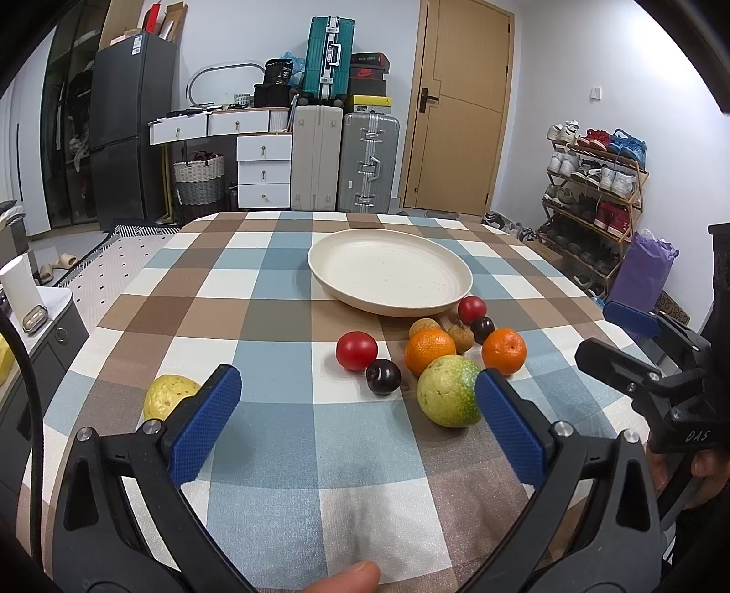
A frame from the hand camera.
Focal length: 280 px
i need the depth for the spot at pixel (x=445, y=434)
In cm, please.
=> 18.8cm
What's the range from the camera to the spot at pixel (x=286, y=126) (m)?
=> 1.808m
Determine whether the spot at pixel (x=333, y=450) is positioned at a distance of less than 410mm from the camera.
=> yes
